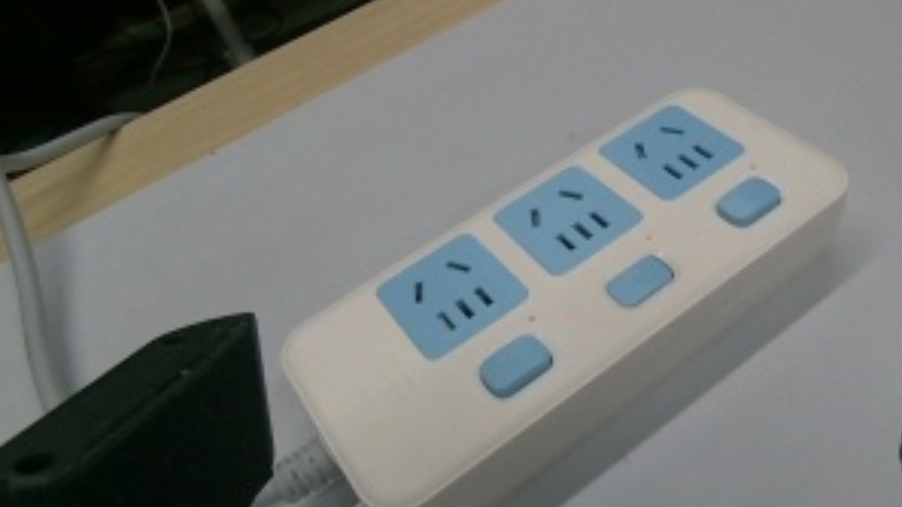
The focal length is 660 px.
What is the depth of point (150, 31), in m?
1.42
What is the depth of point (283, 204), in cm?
26.5
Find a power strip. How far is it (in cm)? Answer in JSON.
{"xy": [563, 299], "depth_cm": 18.0}
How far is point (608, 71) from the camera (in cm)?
28.2
